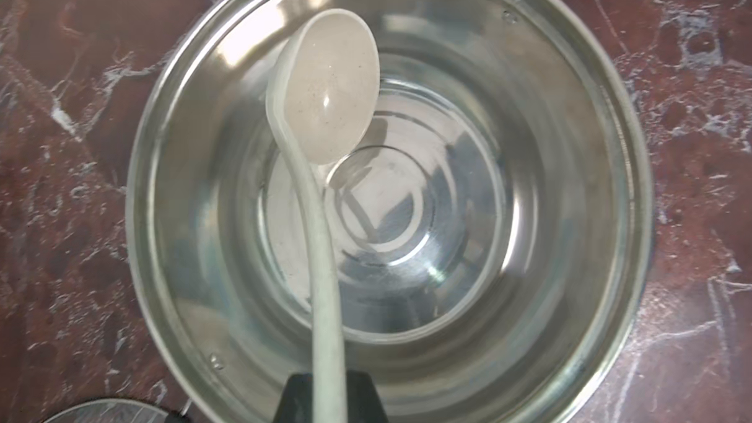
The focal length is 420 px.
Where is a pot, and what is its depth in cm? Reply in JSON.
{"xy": [490, 199], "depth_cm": 30.7}
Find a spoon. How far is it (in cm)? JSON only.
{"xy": [321, 90], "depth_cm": 25.6}
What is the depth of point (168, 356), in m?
0.206
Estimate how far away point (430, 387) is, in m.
0.236
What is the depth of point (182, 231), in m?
0.247
